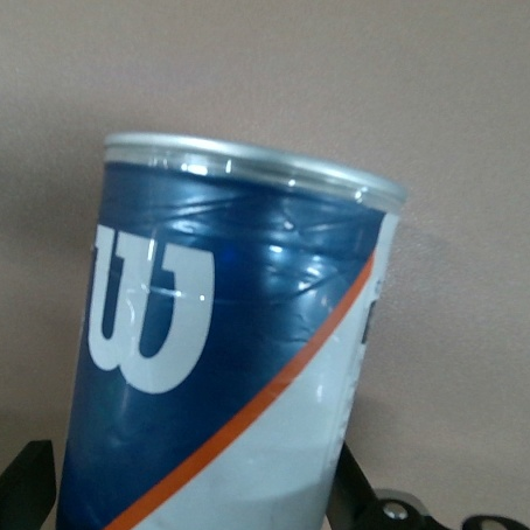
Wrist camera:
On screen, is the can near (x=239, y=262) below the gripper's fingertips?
no
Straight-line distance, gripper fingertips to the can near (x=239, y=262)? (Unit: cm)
9.9
